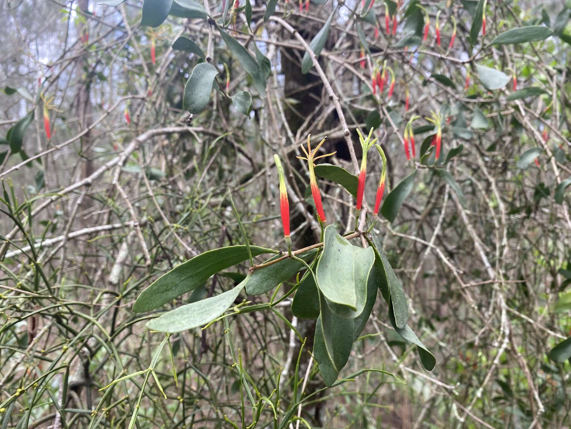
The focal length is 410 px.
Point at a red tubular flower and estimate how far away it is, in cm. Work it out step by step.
Location: (283, 204)
Edges: (277, 155), (289, 254)
Apparent size = √((289 − 277)² + (254 − 155)²) = 100 px
Real size ≈ 4.4 cm
Distance = focal length × real size ÷ apparent size = 410 × 4.4 ÷ 100 = 18.0 cm
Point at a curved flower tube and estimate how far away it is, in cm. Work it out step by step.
Location: (312, 175)
Edges: (310, 134), (321, 222)
Apparent size = √((321 − 310)² + (222 − 134)²) = 89 px
Real size ≈ 4.0 cm
Distance = focal length × real size ÷ apparent size = 410 × 4.0 ÷ 89 = 18.4 cm
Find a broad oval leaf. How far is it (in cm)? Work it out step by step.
Location: (192, 275)
Edges: (133, 305), (270, 248)
Apparent size = √((270 − 133)² + (305 − 248)²) = 148 px
Real size ≈ 6.6 cm
Distance = focal length × real size ÷ apparent size = 410 × 6.6 ÷ 148 = 18.3 cm
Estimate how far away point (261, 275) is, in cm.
19.2
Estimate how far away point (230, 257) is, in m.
0.189
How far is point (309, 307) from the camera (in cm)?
20.9
